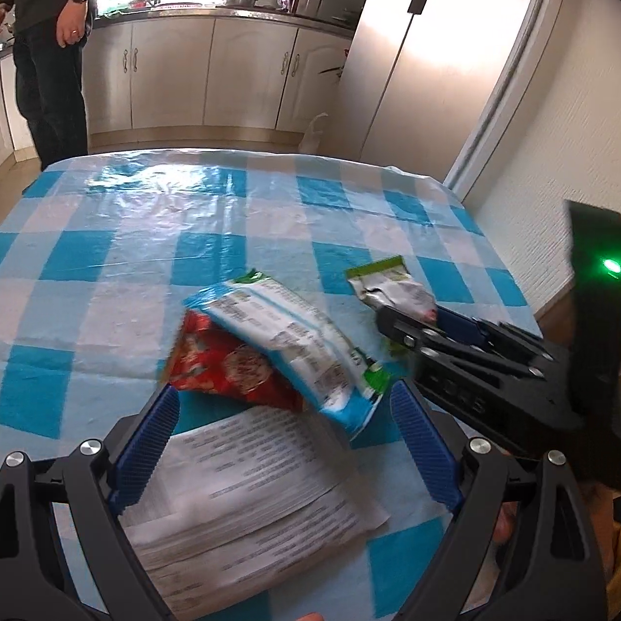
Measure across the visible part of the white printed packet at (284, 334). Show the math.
Actual size: about 11.7 cm
Edge pixels: (221, 283), (375, 407)
Size in the image = sqrt((375 - 221)^2 + (407 - 283)^2) = 198 px
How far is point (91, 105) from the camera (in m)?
1.084
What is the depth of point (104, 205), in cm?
23.2
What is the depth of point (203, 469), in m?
0.116
